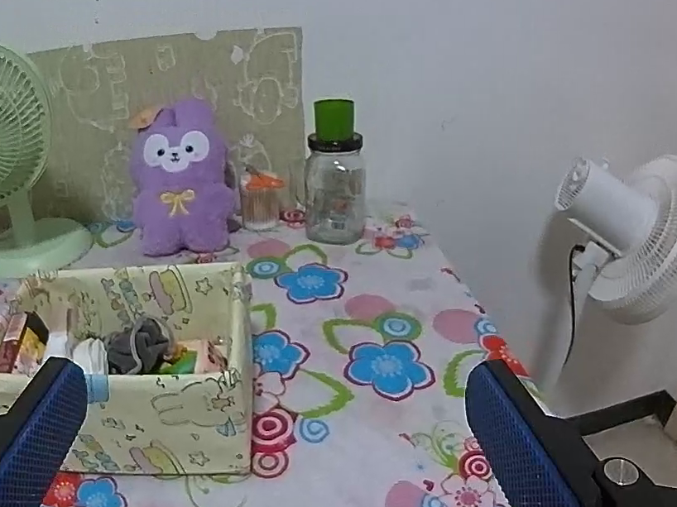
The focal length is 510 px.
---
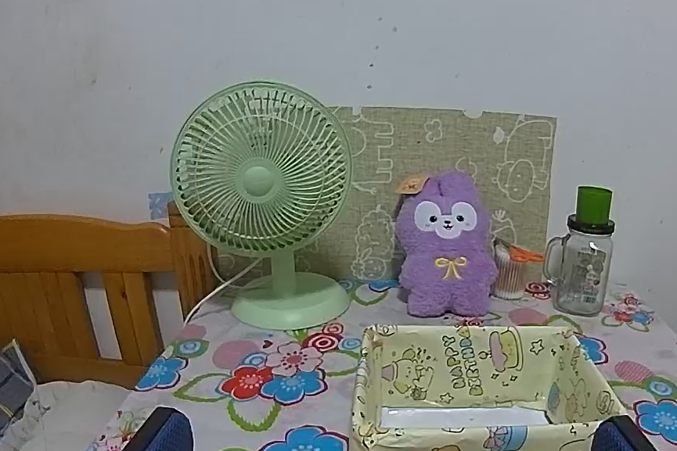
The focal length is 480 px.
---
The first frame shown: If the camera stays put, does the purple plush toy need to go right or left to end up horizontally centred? right
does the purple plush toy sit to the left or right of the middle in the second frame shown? right
